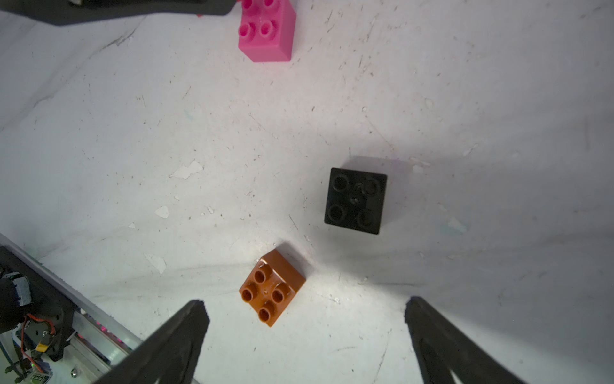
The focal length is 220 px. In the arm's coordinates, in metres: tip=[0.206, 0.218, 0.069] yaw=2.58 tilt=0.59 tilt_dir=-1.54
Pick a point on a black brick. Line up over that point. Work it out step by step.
Black brick: at (357, 201)
Where the gripper would land: (332, 269)
Offset right in the picture ≈ 0.019 m
Offset up in the picture ≈ 0.045 m
Picture right, in the arm's axes = (cos(yaw), sin(yaw)) = (cos(2.58), sin(2.58)) = (-0.846, 0.533)
Picture up, in the arm's axes = (-sin(yaw), cos(yaw)) = (-0.533, -0.846)
Move = offset right * picture right + offset up * picture up = 0.019 * (-0.846, 0.533) + 0.045 * (-0.533, -0.846) = (-0.040, -0.028) m
Target = tip + move = (0.206, 0.218) + (-0.040, -0.028) = (0.166, 0.190) m
Length of the move = sqrt((-0.040)^2 + (-0.028)^2) = 0.049 m
Lined up to begin with (within 0.02 m)? 0.049 >= 0.02, so no
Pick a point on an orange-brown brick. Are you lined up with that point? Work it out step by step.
Orange-brown brick: at (272, 287)
Where the gripper would land: (332, 269)
Offset right in the picture ≈ -0.035 m
Offset up in the picture ≈ -0.009 m
Picture right, in the arm's axes = (cos(yaw), sin(yaw)) = (cos(2.58), sin(2.58)) = (-0.846, 0.533)
Picture up, in the arm's axes = (-sin(yaw), cos(yaw)) = (-0.533, -0.846)
Move = offset right * picture right + offset up * picture up = -0.035 * (-0.846, 0.533) + (-0.009) * (-0.533, -0.846) = (0.034, -0.011) m
Target = tip + move = (0.206, 0.218) + (0.034, -0.011) = (0.240, 0.207) m
Length of the move = sqrt(0.034^2 + (-0.011)^2) = 0.036 m
Lined up (within 0.02 m)? 0.036 >= 0.02, so no
